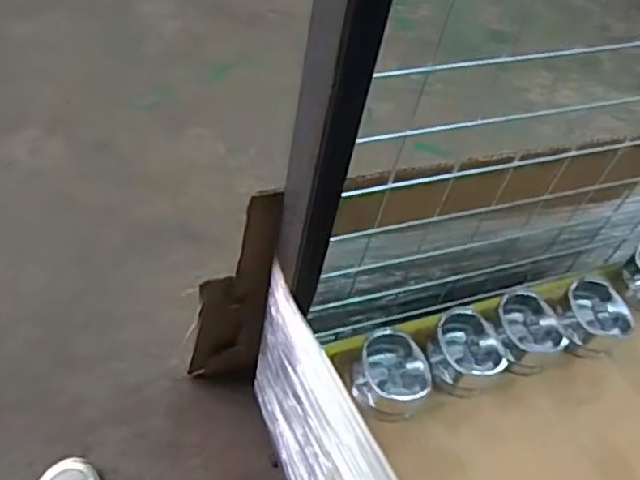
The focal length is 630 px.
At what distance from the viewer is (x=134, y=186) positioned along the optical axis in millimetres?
1073

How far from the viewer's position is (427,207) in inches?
22.08

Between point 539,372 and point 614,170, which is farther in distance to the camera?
point 539,372

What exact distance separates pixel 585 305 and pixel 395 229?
0.897ft

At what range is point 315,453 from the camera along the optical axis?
0.579 metres

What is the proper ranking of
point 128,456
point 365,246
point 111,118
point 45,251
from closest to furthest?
point 365,246, point 128,456, point 45,251, point 111,118

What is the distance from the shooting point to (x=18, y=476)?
78.7 centimetres

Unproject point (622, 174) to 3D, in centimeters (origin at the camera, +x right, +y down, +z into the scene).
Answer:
(29.7, -6.4, 64.4)

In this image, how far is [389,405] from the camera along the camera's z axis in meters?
0.629

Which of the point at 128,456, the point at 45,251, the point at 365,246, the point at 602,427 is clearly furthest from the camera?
the point at 45,251

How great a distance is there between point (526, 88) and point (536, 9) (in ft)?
0.875

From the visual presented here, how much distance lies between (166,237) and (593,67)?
1.044 metres

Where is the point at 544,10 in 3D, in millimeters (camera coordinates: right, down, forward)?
(526, -538, 1520)

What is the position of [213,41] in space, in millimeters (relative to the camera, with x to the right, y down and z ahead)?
(-239, -442, 1400)

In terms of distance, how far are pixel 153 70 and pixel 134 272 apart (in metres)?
0.496

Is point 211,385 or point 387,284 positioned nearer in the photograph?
point 387,284

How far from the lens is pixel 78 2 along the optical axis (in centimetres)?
136.6

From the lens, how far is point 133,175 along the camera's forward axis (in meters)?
1.084

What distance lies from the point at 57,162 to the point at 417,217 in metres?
0.757

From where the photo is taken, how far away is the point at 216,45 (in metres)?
1.394

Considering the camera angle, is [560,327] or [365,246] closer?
[365,246]

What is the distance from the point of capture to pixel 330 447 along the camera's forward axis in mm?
537

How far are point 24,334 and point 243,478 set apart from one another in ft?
1.211
